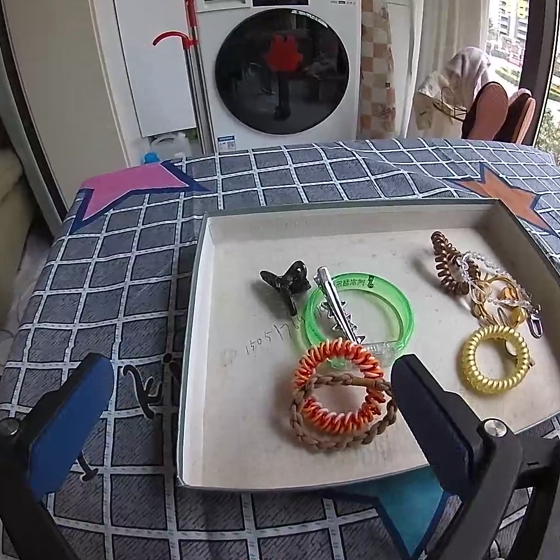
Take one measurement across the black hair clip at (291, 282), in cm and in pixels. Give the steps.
Physical size ≈ 2.5 cm
Opposite edges: (278, 293), (306, 271)
Apparent size = √((306 − 278)² + (293 − 271)²) = 36 px
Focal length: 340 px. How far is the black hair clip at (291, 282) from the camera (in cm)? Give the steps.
Distance from the camera = focal length × physical size ÷ apparent size = 340 × 2.5 ÷ 36 = 23.6 cm
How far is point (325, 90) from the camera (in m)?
1.120
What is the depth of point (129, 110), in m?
1.004
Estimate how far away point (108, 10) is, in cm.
77.8
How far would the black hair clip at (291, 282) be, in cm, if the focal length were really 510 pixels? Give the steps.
Distance from the camera = focal length × physical size ÷ apparent size = 510 × 2.5 ÷ 36 = 35.4 cm
